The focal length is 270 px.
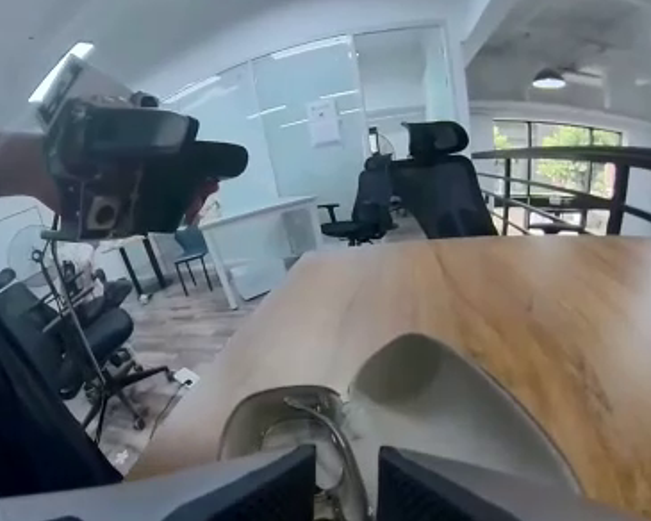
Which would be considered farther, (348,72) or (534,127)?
(534,127)

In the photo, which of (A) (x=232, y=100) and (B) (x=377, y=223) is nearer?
(B) (x=377, y=223)

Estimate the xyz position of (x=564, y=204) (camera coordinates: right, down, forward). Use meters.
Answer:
(5.071, -1.479, 4.694)

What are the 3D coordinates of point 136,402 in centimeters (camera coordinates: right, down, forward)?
(-114.6, 77.6, 128.8)

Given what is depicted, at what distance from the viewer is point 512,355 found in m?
0.189

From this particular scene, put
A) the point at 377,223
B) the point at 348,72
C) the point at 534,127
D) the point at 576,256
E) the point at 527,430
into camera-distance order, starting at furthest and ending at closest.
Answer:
the point at 534,127
the point at 348,72
the point at 377,223
the point at 576,256
the point at 527,430

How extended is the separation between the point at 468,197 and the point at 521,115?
16.401 ft

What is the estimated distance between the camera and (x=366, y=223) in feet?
7.722

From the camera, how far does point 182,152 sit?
0.522 feet

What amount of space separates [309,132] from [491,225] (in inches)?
91.04

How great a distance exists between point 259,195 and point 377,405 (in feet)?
10.801

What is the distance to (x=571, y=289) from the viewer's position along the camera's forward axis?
260mm

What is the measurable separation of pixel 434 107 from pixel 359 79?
2.944ft

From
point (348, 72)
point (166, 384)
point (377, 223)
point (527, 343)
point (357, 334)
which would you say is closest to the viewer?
point (527, 343)

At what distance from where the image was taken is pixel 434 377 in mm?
150

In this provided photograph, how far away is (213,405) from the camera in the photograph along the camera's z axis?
0.206 meters

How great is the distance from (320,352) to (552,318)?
9.65 inches

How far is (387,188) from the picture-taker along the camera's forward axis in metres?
2.430

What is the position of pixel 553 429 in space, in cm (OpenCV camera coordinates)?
(14.8, 10.2, 11.6)

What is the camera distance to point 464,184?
1.172 meters

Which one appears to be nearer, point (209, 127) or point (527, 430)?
point (527, 430)

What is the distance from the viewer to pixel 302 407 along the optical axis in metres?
0.159

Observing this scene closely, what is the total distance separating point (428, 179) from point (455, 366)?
114.0 centimetres
